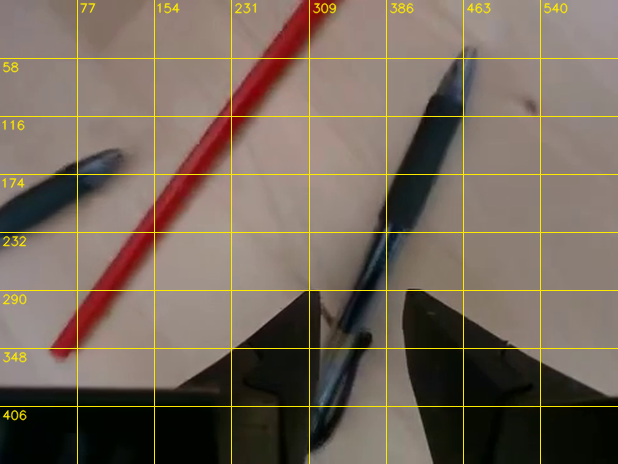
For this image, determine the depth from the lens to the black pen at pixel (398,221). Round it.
Approx. 12 cm
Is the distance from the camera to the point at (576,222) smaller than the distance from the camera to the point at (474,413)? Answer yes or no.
No
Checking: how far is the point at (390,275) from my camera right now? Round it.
Approx. 12 cm
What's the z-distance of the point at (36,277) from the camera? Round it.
Approx. 15 cm
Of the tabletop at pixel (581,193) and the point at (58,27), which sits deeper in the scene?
The point at (58,27)
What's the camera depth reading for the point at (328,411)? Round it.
Approx. 12 cm
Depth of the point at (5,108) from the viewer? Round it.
Approx. 15 cm
